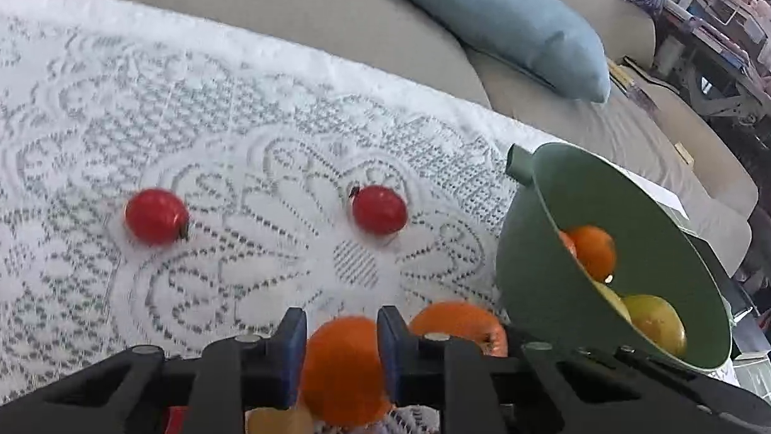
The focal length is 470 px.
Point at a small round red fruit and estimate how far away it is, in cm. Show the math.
Location: (156, 216)
Endpoints: (157, 188), (157, 244)
Apparent size = 244 - 188 = 56 px
Real size: about 2.7 cm
Depth = focal length * real size / apparent size = 470 * 2.7 / 56 = 22.7 cm
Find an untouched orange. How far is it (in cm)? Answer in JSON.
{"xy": [342, 387], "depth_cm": 14.0}
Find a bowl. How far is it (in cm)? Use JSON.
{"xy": [569, 187], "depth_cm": 33.9}
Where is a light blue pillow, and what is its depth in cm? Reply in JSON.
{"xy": [496, 11], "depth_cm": 67.5}
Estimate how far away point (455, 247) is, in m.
0.321
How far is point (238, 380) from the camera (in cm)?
8.5
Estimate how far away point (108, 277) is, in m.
0.199
